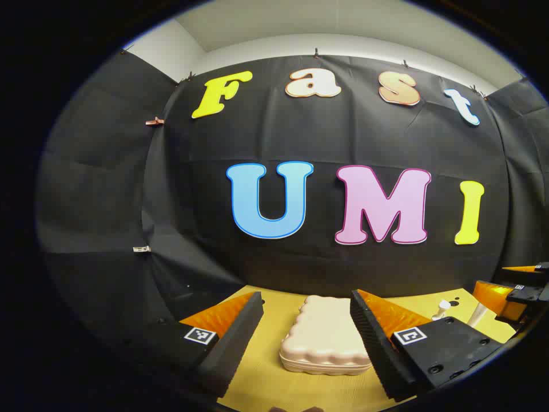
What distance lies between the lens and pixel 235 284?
834mm

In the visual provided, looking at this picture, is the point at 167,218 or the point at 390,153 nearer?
the point at 390,153

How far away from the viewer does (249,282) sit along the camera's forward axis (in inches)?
32.68

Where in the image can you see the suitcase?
(323,336)

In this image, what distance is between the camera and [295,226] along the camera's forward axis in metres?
0.654

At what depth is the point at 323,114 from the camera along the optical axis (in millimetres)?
657

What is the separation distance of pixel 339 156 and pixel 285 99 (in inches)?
15.58

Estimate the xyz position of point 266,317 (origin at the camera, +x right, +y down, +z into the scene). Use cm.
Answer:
(-4.9, 46.6, 56.3)

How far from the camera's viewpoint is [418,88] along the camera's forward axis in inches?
20.76

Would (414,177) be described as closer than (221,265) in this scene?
Yes

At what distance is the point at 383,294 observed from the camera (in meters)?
0.605

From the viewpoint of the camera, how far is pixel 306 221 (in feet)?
2.155

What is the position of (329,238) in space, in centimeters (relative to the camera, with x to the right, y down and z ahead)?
(20.1, 13.7, 64.3)

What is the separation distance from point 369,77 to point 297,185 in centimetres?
75.9

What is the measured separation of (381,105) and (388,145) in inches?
9.59

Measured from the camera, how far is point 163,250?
0.741 metres

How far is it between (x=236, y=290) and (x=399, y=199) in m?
0.874
